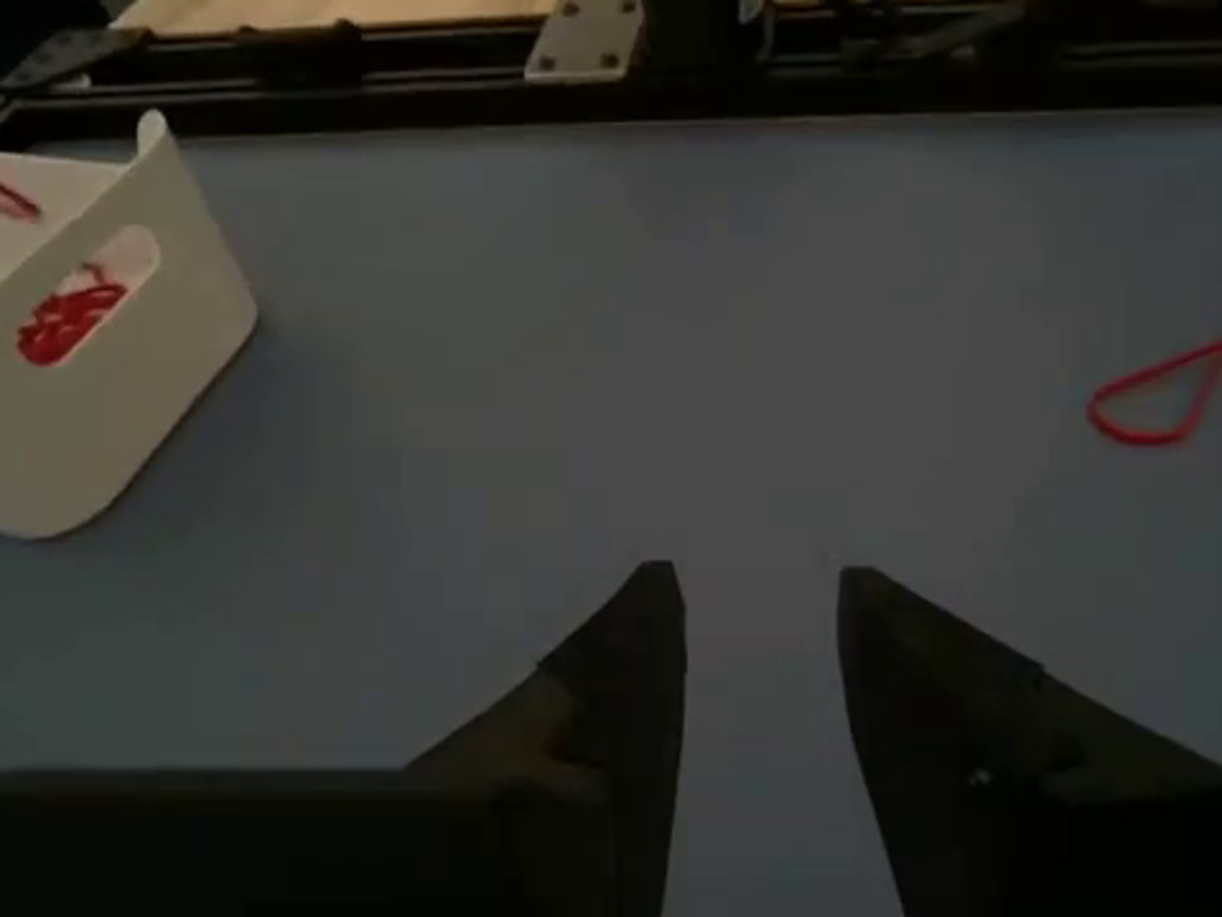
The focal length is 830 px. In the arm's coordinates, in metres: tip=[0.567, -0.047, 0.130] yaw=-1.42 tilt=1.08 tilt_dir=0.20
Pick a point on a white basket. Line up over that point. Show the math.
White basket: at (16, 441)
Going straight down, the gripper lands at: (783, 864)
Gap right in the picture ≈ -0.220 m
Gap up in the picture ≈ 0.110 m
Picture right, in the arm's axes = (cos(yaw), sin(yaw)) = (cos(-1.42), sin(-1.42)) = (0.150, -0.989)
Picture up, in the arm's axes = (-sin(yaw), cos(yaw)) = (0.989, 0.150)
Move = gap right × picture right + gap up × picture up = -0.220 × (0.150, -0.989) + 0.110 × (0.989, 0.150) = (0.076, 0.234) m
Target = tip + move = (0.567, -0.047) + (0.076, 0.234) = (0.643, 0.187) m
Distance to move = √(0.076² + 0.234²) = 0.246 m
Lined up before moving (within 0.02 m)? 0.246 ≥ 0.02, so no
